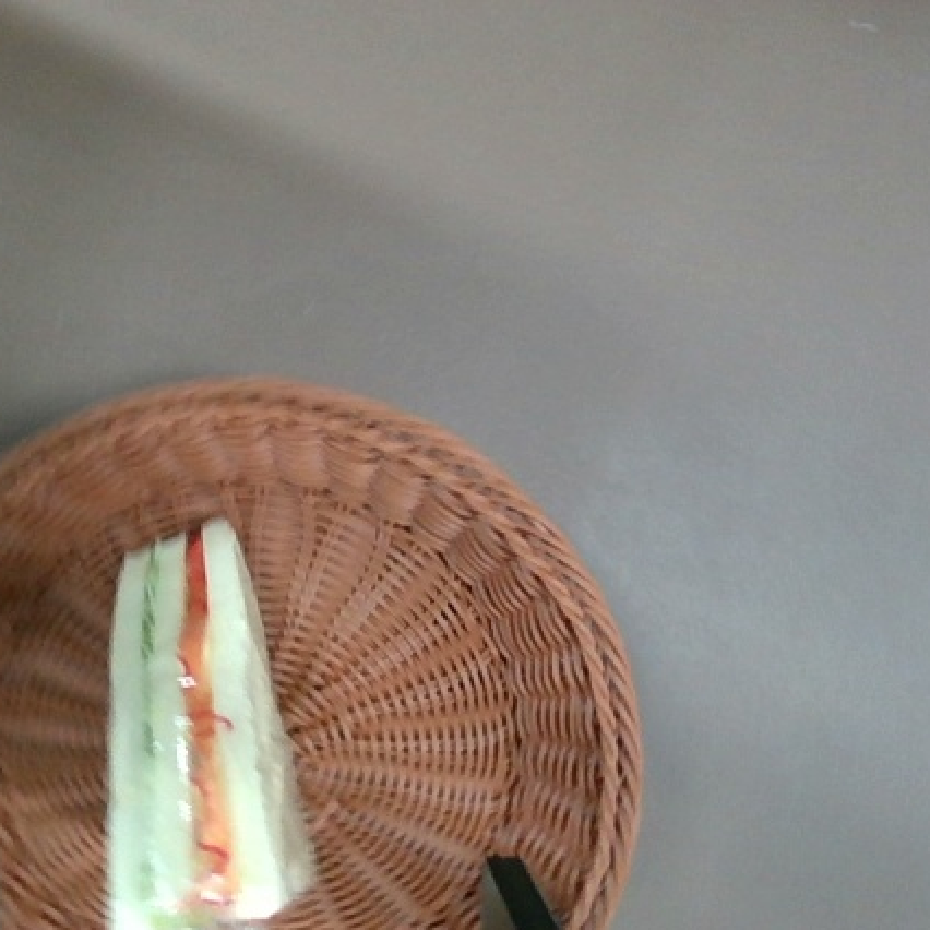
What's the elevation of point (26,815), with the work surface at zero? Measured up from the work surface, point (26,815) is at 0.9 inches.
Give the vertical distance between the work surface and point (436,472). Point (436,472) is 1.9 inches above the work surface.
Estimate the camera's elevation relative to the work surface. The lens's height over the work surface is 14.1 inches.
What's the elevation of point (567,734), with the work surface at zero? Relative to the work surface, the height of point (567,734) is 1.3 inches.
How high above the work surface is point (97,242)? Measured up from the work surface, point (97,242) is at 0.0 inches.
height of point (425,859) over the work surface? Relative to the work surface, the height of point (425,859) is 0.7 inches.
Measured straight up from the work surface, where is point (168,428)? Point (168,428) is 2.0 inches above the work surface.
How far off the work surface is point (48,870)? Measured up from the work surface, point (48,870) is at 1.0 inches.
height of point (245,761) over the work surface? Measured up from the work surface, point (245,761) is at 3.0 inches.
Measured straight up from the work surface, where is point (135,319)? Measured up from the work surface, point (135,319) is at 0.0 inches.
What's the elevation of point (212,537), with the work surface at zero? Measured up from the work surface, point (212,537) is at 1.4 inches.
